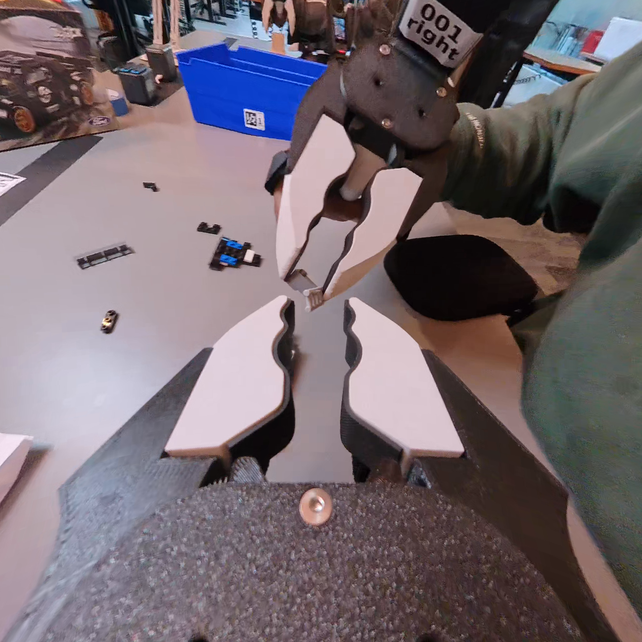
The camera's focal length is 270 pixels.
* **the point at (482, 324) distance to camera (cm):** 30
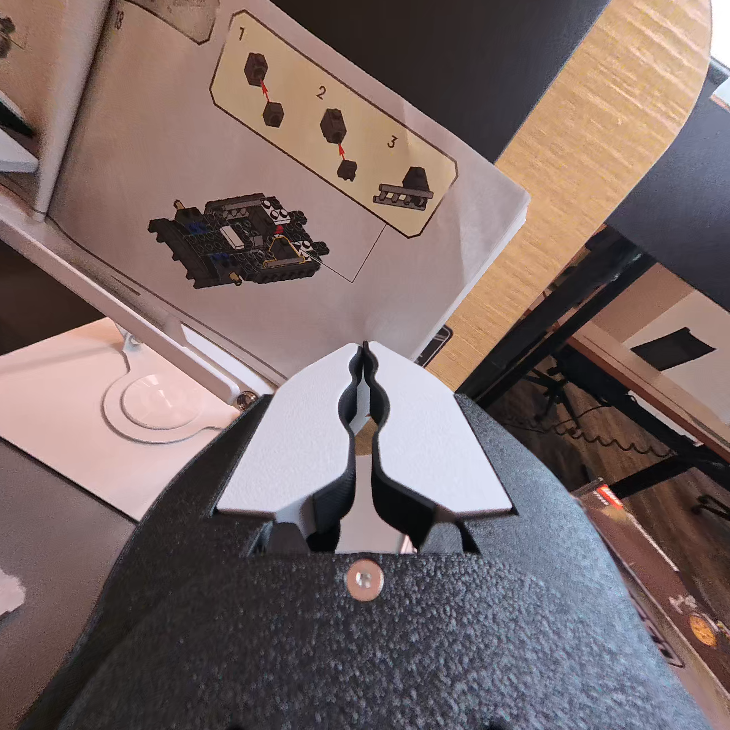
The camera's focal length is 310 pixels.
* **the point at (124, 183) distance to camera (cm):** 13
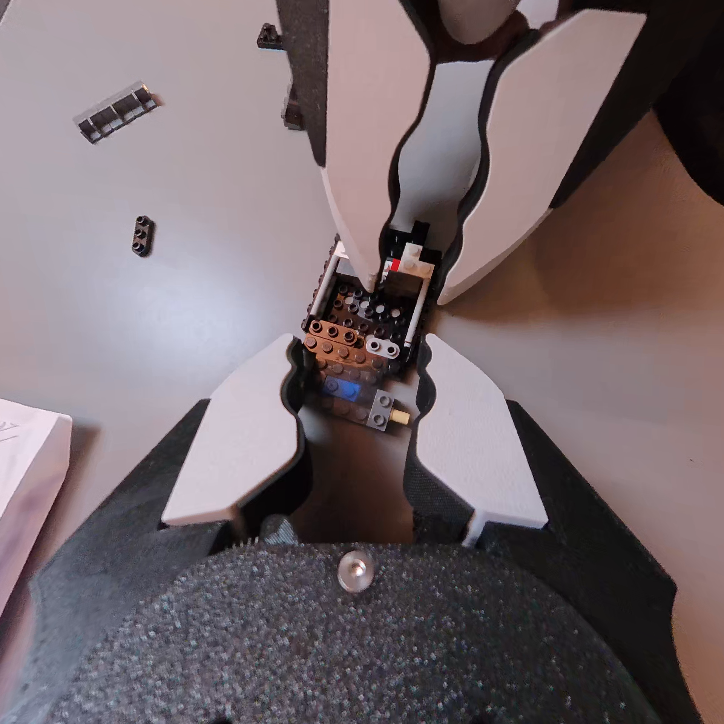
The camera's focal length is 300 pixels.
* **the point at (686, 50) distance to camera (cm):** 7
